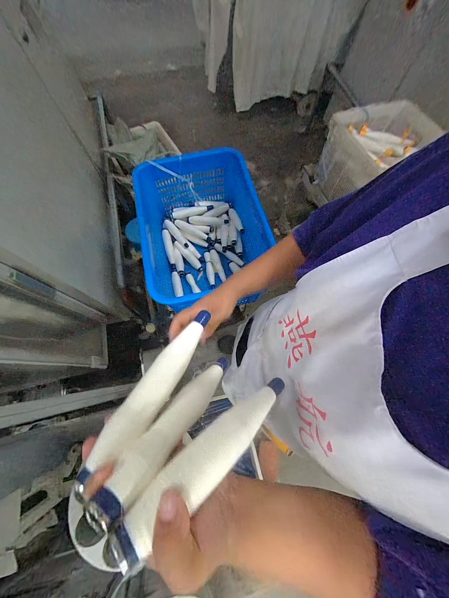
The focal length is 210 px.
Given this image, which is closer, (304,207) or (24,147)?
(24,147)

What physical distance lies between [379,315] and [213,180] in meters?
0.925

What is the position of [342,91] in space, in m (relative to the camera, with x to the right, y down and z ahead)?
(0.972, -1.713, 1.731)

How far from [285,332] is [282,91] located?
8.091 feet

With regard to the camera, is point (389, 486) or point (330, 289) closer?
point (389, 486)

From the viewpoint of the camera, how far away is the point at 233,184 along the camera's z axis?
0.949 metres

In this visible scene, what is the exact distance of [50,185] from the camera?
42.40 inches

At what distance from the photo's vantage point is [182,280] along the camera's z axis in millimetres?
932

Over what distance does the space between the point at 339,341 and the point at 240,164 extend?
901 millimetres

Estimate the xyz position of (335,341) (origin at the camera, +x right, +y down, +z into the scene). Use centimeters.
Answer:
(11.3, 4.3, 21.2)

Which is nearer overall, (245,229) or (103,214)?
(245,229)

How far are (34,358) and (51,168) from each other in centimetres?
103.7

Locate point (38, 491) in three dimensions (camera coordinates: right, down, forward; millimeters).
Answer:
(-447, 462, 504)

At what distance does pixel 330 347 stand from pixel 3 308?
2.813 feet

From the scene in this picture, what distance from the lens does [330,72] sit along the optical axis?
1683mm

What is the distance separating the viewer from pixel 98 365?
0.897 m

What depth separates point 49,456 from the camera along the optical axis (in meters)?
0.549

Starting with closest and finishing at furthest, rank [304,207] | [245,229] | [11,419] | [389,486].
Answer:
[389,486] < [11,419] < [245,229] < [304,207]

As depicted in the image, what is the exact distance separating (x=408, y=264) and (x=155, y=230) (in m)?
0.968

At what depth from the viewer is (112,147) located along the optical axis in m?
1.206

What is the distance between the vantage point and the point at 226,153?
0.819 m

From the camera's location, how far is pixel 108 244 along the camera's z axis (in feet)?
4.369

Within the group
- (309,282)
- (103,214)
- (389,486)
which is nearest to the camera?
(389,486)
